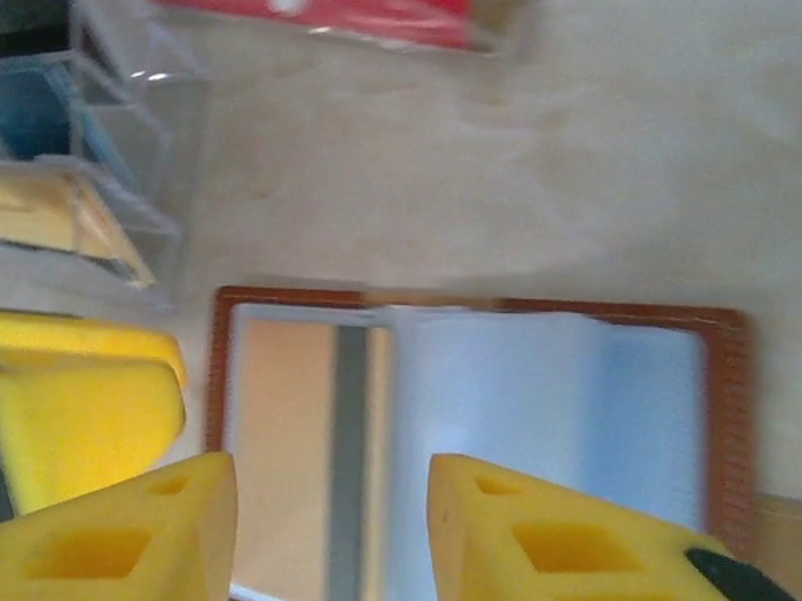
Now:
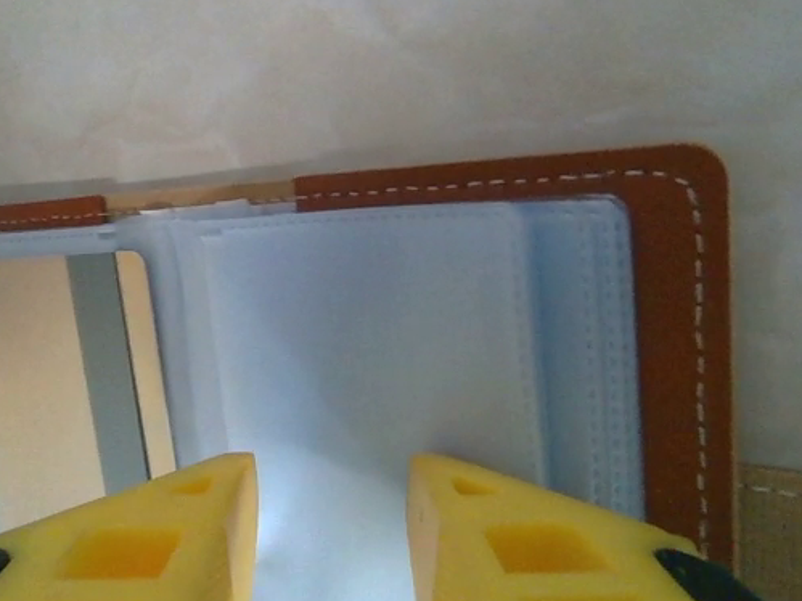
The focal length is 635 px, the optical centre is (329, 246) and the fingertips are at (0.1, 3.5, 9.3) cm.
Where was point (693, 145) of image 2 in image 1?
[737, 310]
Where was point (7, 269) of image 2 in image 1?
[287, 328]
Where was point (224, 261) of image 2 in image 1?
[428, 340]
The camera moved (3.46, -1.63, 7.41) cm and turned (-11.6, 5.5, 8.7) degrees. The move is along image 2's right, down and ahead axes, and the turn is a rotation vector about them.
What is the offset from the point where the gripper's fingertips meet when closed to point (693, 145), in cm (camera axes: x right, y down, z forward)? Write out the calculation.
Match in image 1: (737, 310)
Lens distortion: too large to triangulate
Depth by eye ≈ 7.6 cm
Right of the camera = (x - centre x) × depth / focal length = (693 - 329) × 7.6 / 635 = 4.4 cm
Down from the camera = (y - centre y) × depth / focal length = (145 - 246) × 7.6 / 635 = -1.2 cm
Offset = (right, down, depth) - fingertips = (4.4, -1.2, 7.6) - (0.1, 3.5, 9.3) = (4.3, -4.7, -1.7) cm
Would the fingertips close on that exact spot? no
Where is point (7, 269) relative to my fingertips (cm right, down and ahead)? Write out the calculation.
Match in image 1: (287, 328)
Lens distortion: small
With the camera's turn undone = (287, 328) rotated by (11.6, -5.5, -8.7) degrees = (229, 210)
Disparity in x = 229 - 7 = 222 px
Pixels from centre = 229 - 329 = -100 px
Depth = (focal length × move right - pixels from centre × move ahead) / disparity = (635 × 3.46 - (-100) × 7.41) / 222 = (2197.1 - (-741)) / 222 = 2938.1 / 222 = 13.2 cm
Right of the camera = (x - centre x) × depth / focal length = (7 - 329) × 13.2 / 635 = -6.7 cm
Down from the camera = (y - centre y) × depth / focal length = (269 - 246) × 13.2 / 635 = 0.5 cm
Offset = (right, down, depth) - fingertips = (-6.7, 0.5, 13.2) - (0.1, 3.5, 9.3) = (-6.8, -3.0, 3.9) cm
Would the fingertips close on that exact spot? no
